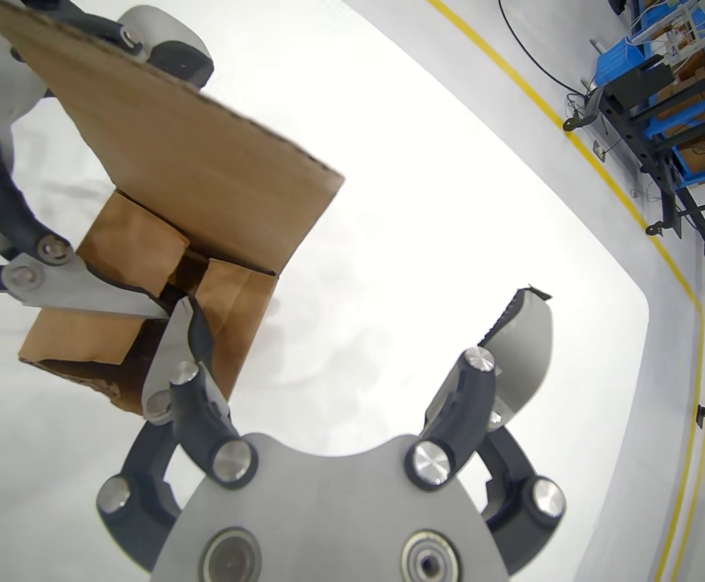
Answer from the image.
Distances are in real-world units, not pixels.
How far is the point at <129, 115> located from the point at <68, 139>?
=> 19.1 cm
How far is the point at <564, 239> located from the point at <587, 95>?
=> 233.6 cm
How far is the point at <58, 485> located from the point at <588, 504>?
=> 53.0 cm
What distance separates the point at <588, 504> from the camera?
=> 29.1 cm
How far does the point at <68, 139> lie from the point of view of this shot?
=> 17.5 cm
